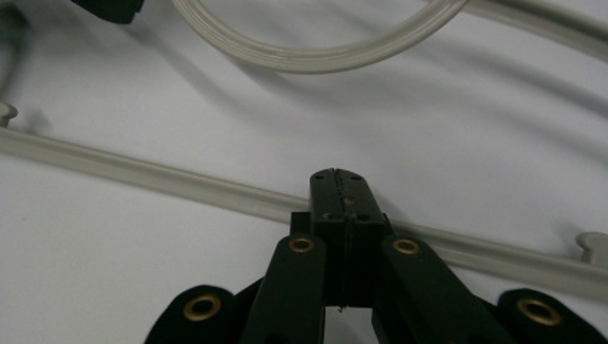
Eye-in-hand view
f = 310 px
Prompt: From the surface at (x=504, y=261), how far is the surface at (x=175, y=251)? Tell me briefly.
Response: Estimated: 11.3 cm.

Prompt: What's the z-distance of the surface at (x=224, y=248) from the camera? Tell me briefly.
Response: 11.4 cm.

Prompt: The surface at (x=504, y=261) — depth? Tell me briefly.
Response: 9.9 cm.

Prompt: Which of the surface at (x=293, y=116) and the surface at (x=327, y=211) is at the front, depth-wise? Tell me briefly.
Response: the surface at (x=327, y=211)

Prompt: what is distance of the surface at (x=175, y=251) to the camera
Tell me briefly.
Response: 11.5 cm.

